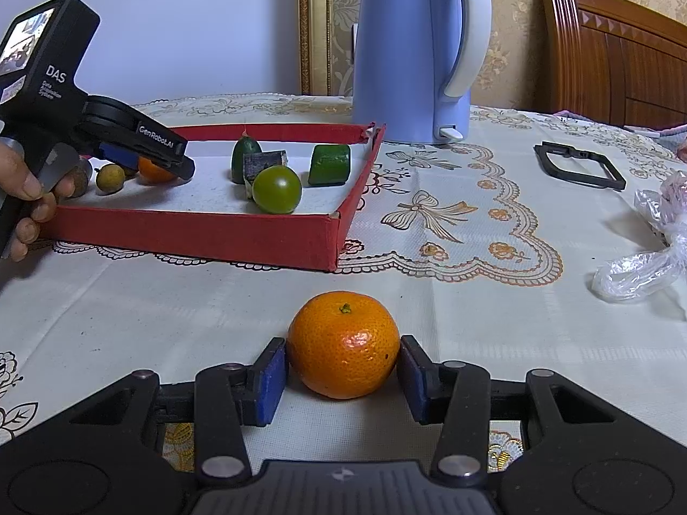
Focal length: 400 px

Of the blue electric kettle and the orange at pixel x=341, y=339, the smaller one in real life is the orange.
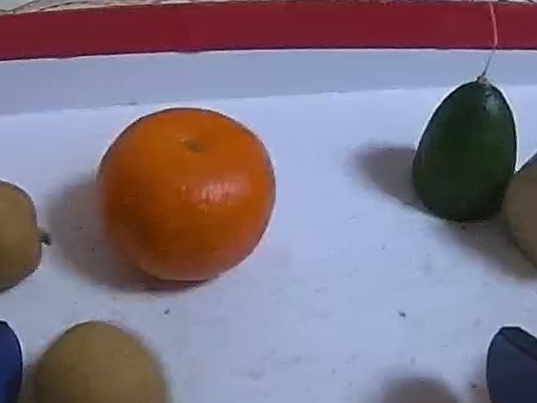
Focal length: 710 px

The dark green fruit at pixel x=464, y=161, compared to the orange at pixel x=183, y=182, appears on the right side in the image.
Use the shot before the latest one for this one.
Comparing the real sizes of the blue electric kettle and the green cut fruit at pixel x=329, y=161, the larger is the blue electric kettle.
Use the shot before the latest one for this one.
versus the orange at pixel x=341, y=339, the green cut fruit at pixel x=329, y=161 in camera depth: farther
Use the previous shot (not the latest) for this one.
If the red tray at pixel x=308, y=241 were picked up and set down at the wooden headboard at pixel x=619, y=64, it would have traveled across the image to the right.
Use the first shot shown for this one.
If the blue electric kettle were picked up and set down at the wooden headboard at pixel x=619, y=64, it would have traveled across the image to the right.
